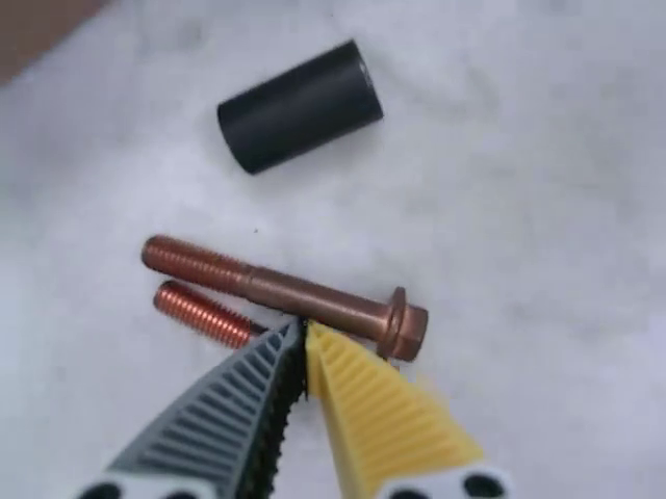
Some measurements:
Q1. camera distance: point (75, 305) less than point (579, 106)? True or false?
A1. False

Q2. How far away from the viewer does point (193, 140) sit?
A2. 13.4 cm

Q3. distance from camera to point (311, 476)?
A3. 15.6 cm

